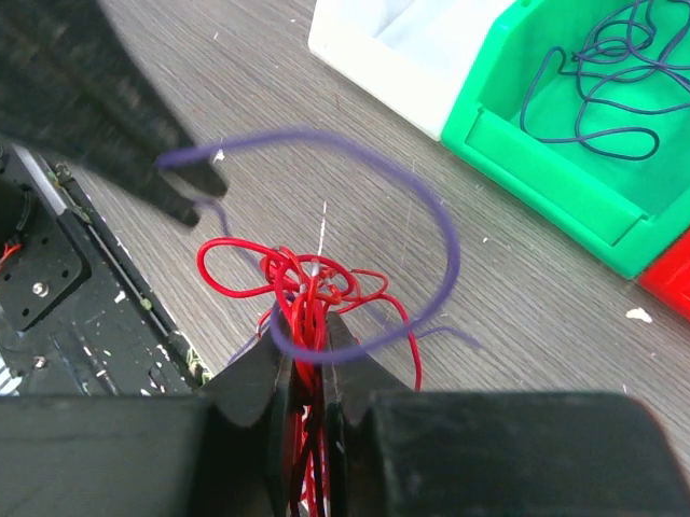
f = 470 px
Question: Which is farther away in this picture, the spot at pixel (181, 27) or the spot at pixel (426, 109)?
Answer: The spot at pixel (181, 27)

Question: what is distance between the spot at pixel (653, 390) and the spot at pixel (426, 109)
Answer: About 0.181 m

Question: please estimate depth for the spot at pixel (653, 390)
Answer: About 0.225 m

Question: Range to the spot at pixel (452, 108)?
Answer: About 0.255 m

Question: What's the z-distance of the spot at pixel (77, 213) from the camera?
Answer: About 0.361 m

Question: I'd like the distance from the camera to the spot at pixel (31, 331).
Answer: About 0.324 m

